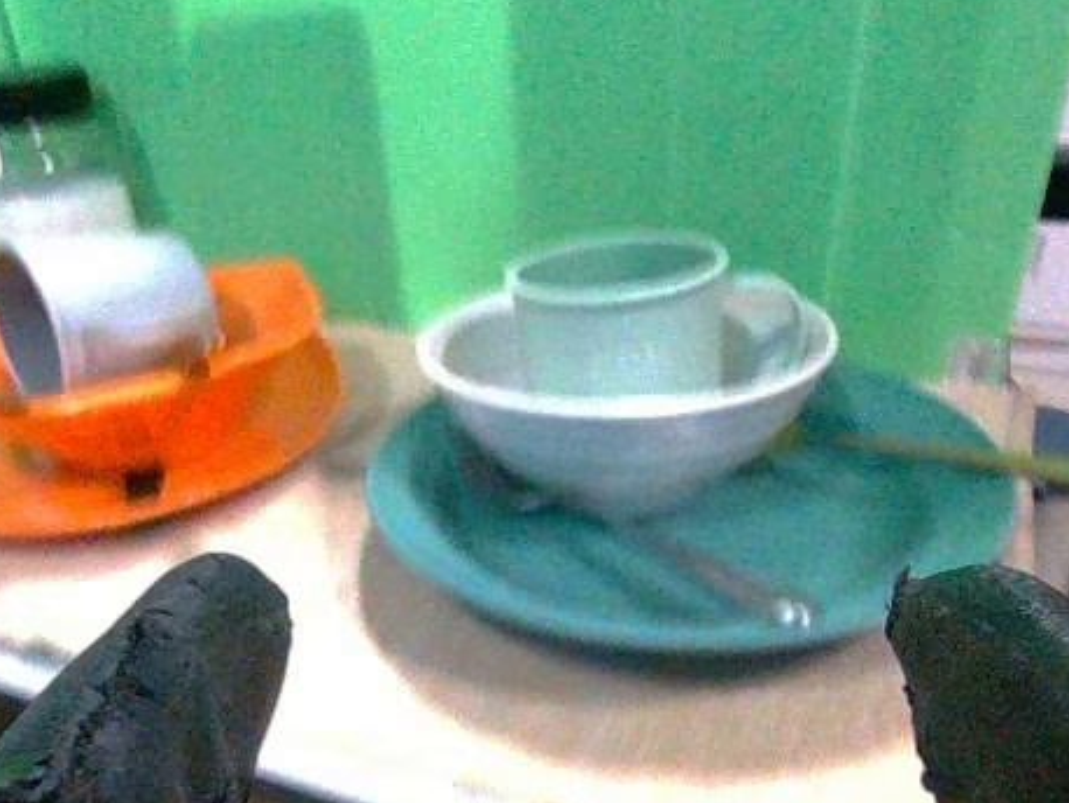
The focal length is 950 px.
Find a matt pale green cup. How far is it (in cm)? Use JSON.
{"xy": [622, 311], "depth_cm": 30.6}
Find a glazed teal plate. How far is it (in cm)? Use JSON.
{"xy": [857, 531], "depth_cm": 31.2}
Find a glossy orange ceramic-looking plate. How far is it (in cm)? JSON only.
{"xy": [87, 458], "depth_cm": 37.4}
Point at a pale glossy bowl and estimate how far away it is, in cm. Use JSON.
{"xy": [598, 426], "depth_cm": 28.2}
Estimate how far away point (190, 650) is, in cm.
7.8
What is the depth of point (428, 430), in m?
0.36
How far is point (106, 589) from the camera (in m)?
0.32
